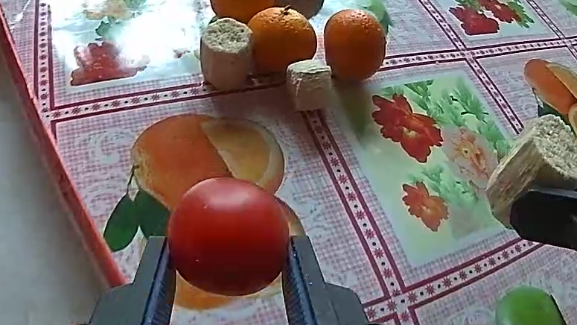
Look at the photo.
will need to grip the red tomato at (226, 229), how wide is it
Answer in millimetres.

About 30 millimetres across.

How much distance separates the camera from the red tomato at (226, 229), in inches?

I'd say 4.2 inches.

